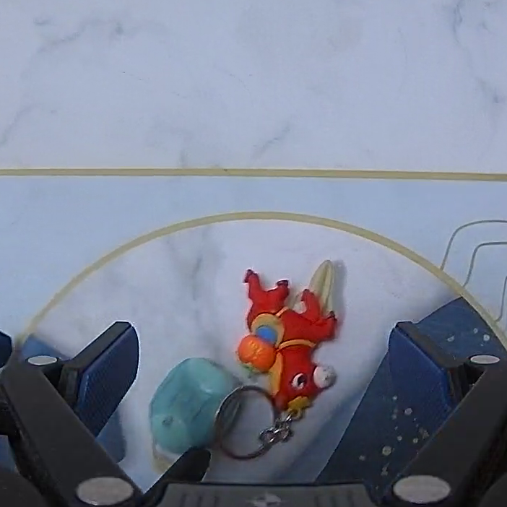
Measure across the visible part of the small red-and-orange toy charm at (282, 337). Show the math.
Physical size ≈ 3.3 cm
Edges: (245, 336), (328, 339)
Size in the image = √((328 - 245)² + (339 - 336)²) = 83 px
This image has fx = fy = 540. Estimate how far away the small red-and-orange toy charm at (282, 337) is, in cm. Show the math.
Distance = focal length · physical size / size in the image = 540 · 3.3 / 83 = 21.5 cm
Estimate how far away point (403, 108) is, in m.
0.250
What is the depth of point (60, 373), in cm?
9.6
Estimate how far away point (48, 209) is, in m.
0.258
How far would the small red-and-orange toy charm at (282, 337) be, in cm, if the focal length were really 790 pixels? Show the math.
Distance = focal length · physical size / size in the image = 790 · 3.3 / 83 = 31.4 cm
